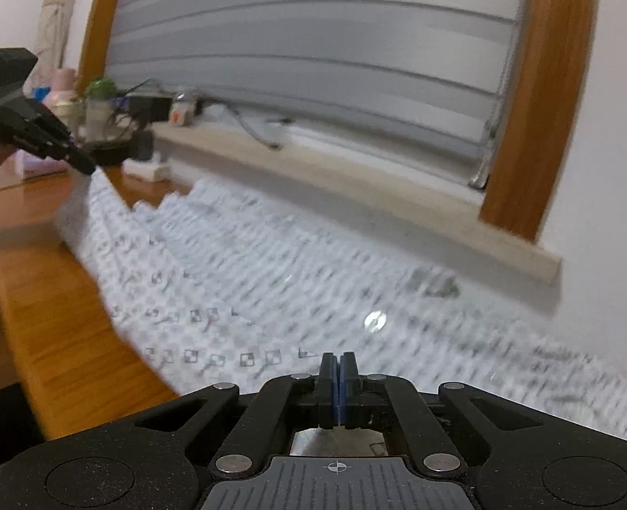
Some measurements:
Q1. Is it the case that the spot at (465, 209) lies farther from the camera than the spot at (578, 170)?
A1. Yep

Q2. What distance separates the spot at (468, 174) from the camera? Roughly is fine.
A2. Estimated at 47 cm.

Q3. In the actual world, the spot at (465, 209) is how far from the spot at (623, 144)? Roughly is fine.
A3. roughly 23 cm

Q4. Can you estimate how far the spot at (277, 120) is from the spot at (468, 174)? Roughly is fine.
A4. Looks like 37 cm.

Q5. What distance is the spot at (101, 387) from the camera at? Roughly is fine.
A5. It's roughly 21 cm from the lens.

